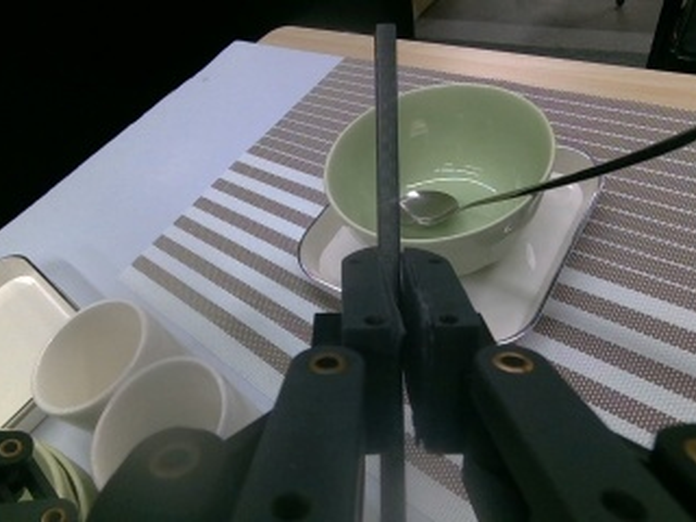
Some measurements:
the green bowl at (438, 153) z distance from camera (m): 0.298
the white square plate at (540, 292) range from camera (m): 0.246
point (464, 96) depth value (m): 0.277
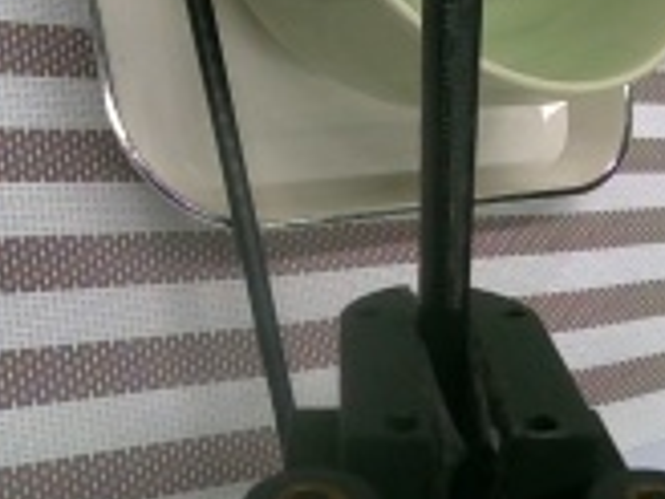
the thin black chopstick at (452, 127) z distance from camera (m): 0.090
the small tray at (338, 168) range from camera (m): 0.217
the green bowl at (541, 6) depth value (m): 0.229
